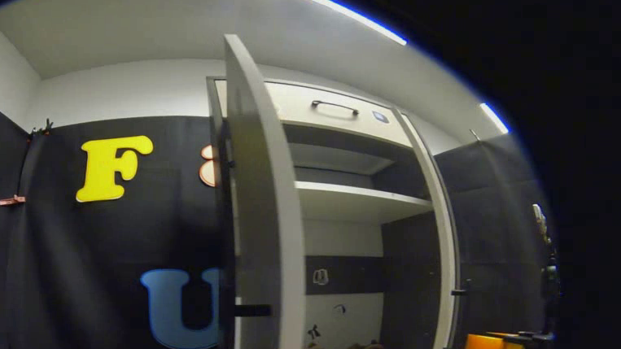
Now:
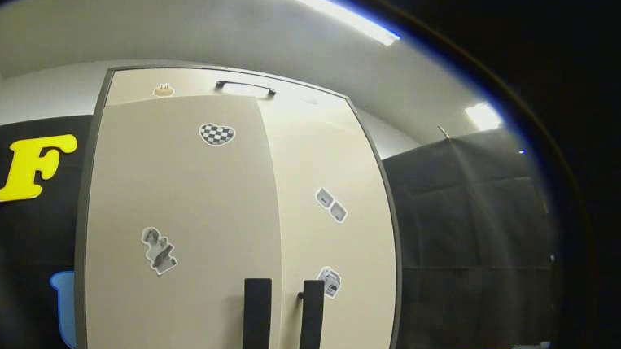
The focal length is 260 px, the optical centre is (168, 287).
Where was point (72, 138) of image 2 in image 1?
[146, 139]
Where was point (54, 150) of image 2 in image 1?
[130, 151]
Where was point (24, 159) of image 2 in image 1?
[99, 159]
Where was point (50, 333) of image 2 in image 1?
[140, 330]
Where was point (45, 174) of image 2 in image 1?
[126, 175]
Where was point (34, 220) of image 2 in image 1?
[119, 221]
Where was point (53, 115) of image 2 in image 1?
[120, 115]
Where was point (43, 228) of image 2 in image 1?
[130, 228]
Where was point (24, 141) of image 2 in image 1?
[96, 142]
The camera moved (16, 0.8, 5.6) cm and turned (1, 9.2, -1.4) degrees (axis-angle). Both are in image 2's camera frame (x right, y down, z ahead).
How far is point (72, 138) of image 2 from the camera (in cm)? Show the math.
Match in image 1: (146, 139)
Lens distortion: too large to triangulate
Depth by eye ≈ 80.1 cm
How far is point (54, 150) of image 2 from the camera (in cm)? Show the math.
Match in image 1: (130, 151)
Lens distortion: too large to triangulate
Depth by eye ≈ 78.7 cm
